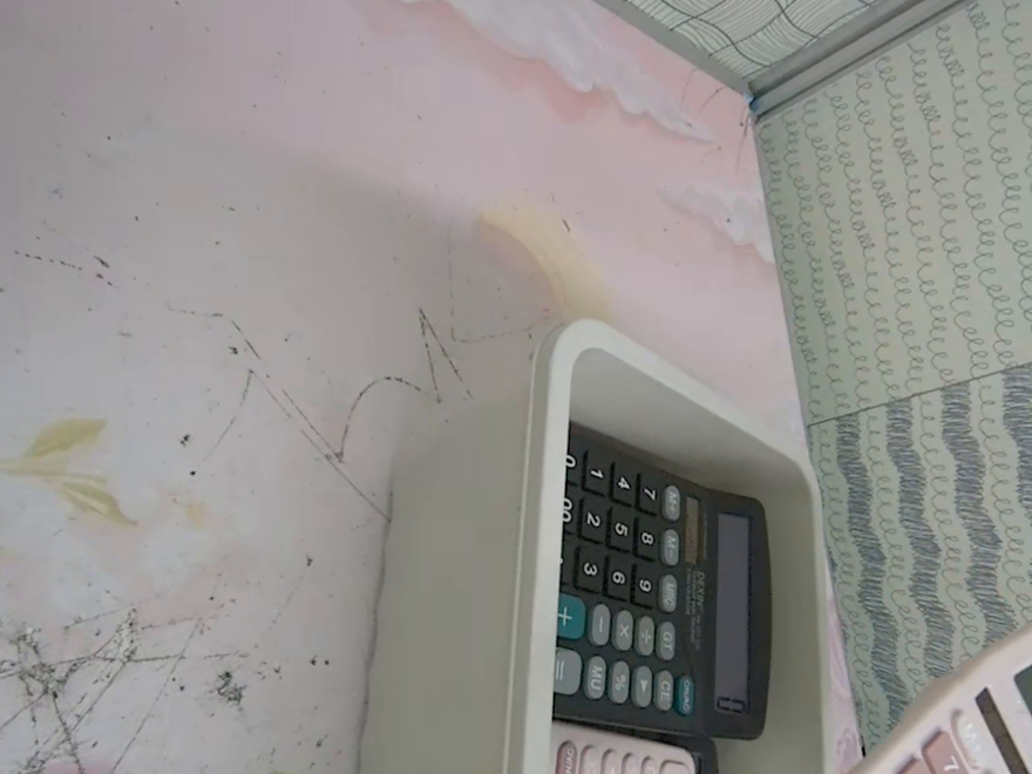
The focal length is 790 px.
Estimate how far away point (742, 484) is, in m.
0.453
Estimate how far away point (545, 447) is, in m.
0.289
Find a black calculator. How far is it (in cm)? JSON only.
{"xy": [665, 555], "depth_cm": 38.6}
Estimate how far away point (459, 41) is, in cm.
50.3
